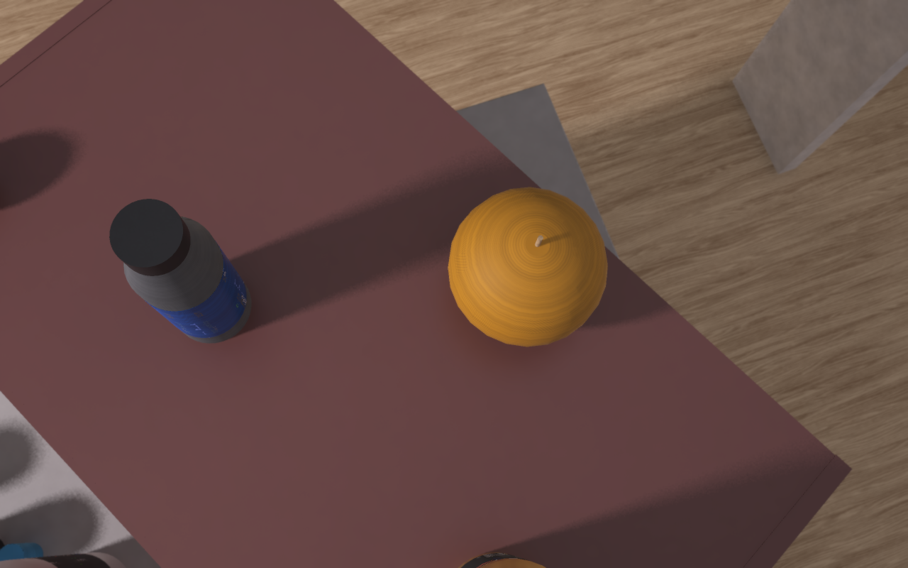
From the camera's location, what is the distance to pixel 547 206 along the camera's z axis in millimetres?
430

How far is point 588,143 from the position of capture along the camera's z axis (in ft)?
5.52

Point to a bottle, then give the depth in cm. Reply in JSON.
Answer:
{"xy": [180, 270], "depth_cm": 37.6}

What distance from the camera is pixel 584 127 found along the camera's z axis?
66.58 inches

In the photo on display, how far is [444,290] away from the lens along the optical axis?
0.49 metres

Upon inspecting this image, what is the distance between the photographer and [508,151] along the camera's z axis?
3.174ft

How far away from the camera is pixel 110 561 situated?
80.9 centimetres

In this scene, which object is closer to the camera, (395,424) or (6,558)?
(395,424)

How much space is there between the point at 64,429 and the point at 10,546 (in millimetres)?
421

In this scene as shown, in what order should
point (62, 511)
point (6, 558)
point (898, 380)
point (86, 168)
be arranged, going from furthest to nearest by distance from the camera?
point (898, 380) > point (62, 511) > point (6, 558) > point (86, 168)

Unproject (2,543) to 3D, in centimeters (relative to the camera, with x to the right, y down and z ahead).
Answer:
(-42.9, 24.6, 82.6)

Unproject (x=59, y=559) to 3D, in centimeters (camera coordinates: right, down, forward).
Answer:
(-32.5, 22.7, 71.6)

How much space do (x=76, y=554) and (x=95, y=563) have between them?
1.9 cm

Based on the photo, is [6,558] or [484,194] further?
[6,558]

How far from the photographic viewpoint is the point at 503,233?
42.2 cm

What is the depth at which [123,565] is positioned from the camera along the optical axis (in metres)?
0.83

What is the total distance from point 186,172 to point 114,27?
106 millimetres

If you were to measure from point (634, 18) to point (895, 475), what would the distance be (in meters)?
0.99
